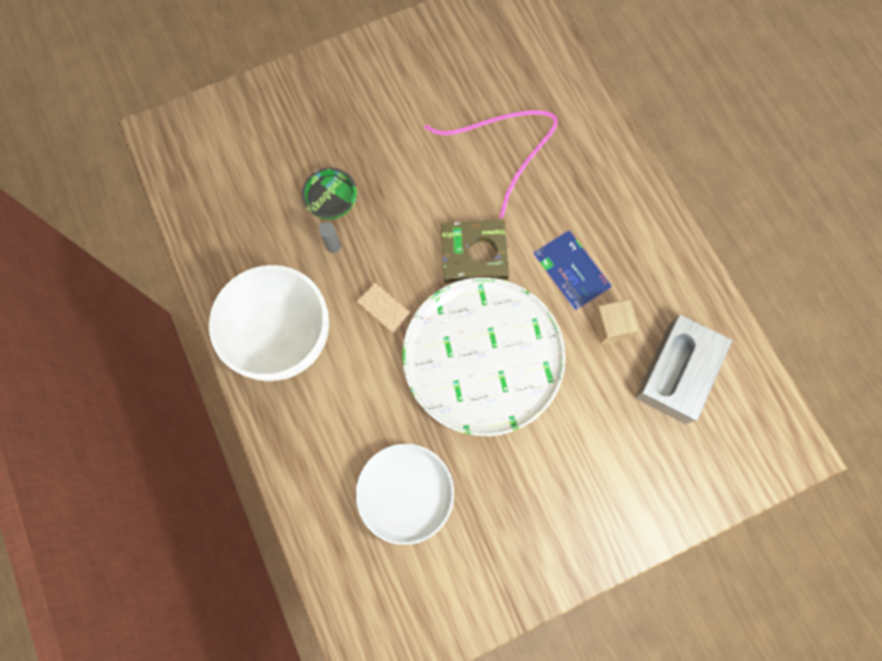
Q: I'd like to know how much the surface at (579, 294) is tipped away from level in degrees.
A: 0 deg
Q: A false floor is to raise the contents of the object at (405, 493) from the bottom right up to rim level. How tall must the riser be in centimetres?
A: 1.9 centimetres
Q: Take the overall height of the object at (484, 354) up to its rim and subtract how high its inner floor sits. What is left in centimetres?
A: 1.2 centimetres
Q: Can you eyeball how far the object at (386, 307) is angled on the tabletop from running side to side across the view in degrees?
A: 41 deg
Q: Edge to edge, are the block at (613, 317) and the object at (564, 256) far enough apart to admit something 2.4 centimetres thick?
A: No
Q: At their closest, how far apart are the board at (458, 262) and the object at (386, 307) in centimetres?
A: 5.5 centimetres
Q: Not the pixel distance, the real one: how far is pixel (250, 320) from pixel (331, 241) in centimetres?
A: 12.9 centimetres
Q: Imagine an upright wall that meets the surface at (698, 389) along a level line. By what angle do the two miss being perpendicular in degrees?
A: 0 deg
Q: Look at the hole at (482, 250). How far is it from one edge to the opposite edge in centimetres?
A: 3.4 centimetres
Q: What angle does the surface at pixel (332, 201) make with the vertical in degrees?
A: 90 deg
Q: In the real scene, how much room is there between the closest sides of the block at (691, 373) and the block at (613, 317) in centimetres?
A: 3.1 centimetres
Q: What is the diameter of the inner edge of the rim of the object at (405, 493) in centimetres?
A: 9.9 centimetres
